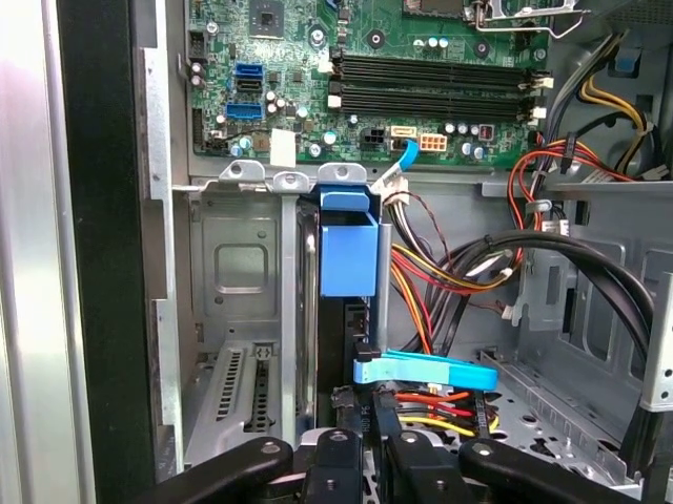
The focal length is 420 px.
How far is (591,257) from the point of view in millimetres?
226

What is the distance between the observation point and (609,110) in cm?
31.7

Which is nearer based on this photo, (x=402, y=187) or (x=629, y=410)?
(x=629, y=410)

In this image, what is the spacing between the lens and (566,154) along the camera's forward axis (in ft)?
0.868

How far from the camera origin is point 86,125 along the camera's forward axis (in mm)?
118

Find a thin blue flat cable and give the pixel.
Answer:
(430, 369)

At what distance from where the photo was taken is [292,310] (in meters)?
0.156

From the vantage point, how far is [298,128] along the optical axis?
27.6 centimetres

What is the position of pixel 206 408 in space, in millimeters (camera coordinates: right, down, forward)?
(-67, 78, 213)

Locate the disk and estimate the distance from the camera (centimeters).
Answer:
(347, 257), 15.2 centimeters

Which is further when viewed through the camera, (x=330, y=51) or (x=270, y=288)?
(x=270, y=288)

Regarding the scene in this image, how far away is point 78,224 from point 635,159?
37.6 cm

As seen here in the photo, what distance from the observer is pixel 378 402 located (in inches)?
5.67

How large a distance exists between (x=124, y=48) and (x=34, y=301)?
0.078m

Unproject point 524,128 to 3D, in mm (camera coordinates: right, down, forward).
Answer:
(137, -94, 300)

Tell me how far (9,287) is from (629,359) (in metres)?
0.280

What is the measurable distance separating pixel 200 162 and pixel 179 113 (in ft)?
0.131

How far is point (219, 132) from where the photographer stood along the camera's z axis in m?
0.269

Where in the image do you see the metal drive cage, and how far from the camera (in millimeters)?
(238, 264), 301 millimeters

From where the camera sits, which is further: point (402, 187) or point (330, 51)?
point (402, 187)
